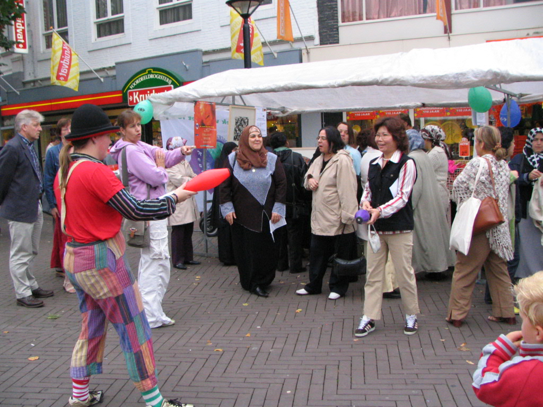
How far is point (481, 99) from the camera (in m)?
6.160
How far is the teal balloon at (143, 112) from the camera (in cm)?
752.7
